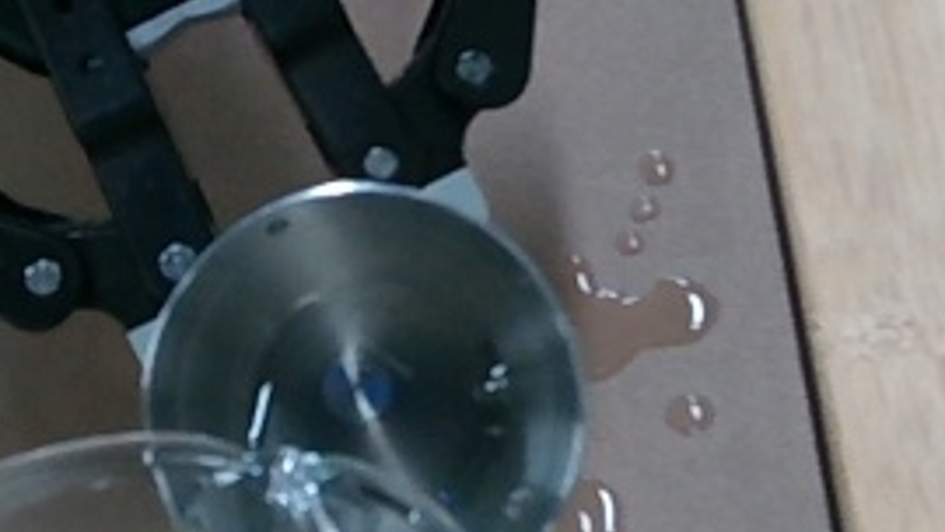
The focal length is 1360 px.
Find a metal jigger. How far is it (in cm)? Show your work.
Position in the image: (372, 323)
Opposite edges: (195, 268), (579, 444)
Size in pixels = sqrt((579 - 195)^2 + (444 - 268)^2) = 422 px
Actual size: about 4.7 cm
Distance = focal length * actual size / size in pixels = 1360 * 4.7 / 422 = 15.1 cm
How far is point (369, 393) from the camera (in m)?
0.161
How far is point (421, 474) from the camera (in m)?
0.159
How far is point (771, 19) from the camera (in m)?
0.266
